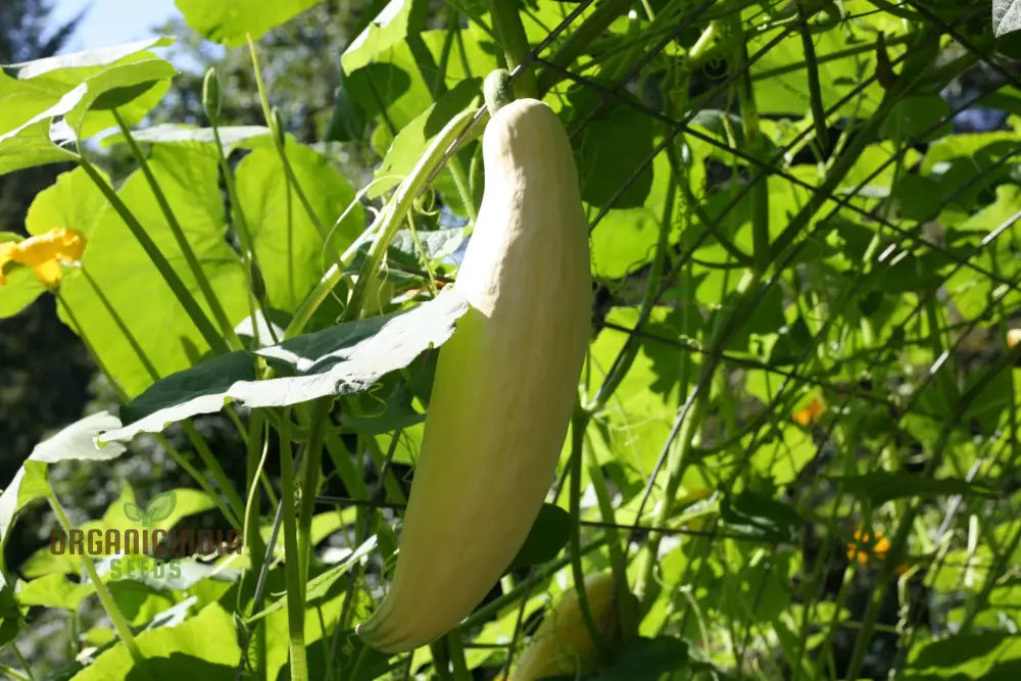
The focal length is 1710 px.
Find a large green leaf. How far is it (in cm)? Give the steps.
Position in the image: (302, 362)
Endpoints: (103, 436), (465, 310)
Size in pixels = √((465 - 103)² + (436 - 310)²) = 383 px
True size ≈ 27.7 cm
Depth = focal length · true size / size in pixels = 1710 · 27.7 / 383 = 123.7 cm
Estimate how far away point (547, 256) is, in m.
1.25
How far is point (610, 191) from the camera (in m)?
1.76
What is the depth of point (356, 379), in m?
1.17
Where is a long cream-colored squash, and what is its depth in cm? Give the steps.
Position in the image: (496, 385)
Endpoints: (435, 638), (557, 119)
Size in pixels = √((557 - 435)² + (638 - 119)²) = 533 px
True size ≈ 39.0 cm
Depth = focal length · true size / size in pixels = 1710 · 39.0 / 533 = 125.1 cm
